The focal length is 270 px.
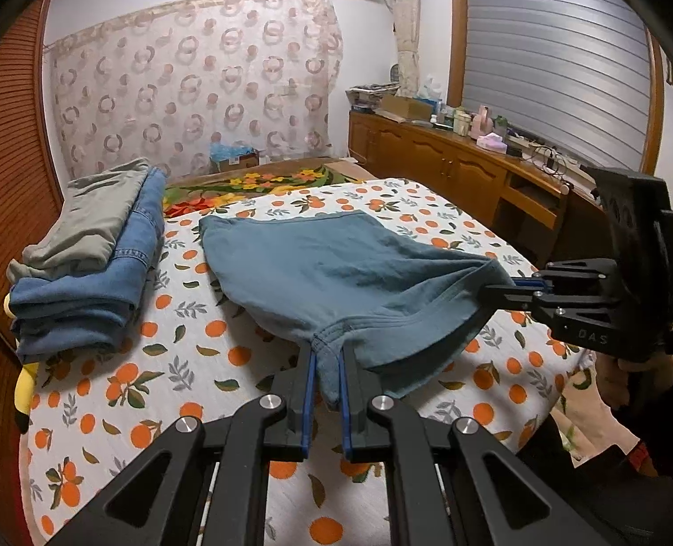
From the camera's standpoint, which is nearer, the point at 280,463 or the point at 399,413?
the point at 399,413

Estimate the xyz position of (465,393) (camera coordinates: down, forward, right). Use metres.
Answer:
(0.086, 0.170, 0.095)

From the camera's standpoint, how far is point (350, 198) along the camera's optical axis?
0.399 metres

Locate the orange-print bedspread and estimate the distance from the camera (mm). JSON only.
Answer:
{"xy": [179, 340], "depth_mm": 189}

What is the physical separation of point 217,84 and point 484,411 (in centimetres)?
189.7

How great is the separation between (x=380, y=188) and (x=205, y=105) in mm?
1550

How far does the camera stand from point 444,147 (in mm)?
1209

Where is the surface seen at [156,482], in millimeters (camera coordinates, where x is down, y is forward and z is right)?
(50, 40, -43)

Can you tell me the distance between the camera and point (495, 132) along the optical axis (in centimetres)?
115.7

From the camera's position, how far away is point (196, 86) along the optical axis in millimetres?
1230

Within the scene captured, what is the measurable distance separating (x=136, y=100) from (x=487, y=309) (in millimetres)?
1918

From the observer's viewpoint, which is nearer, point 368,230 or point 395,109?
point 368,230

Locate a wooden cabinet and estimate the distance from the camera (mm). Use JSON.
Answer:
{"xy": [458, 163], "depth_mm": 1166}

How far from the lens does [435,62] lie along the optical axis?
134.0 cm

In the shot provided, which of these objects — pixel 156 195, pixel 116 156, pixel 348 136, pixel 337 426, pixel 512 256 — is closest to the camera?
pixel 337 426

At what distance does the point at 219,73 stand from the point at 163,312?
1.735m

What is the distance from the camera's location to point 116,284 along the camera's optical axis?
161 millimetres

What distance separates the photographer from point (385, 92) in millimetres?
1508

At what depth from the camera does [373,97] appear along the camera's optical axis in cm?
155.7
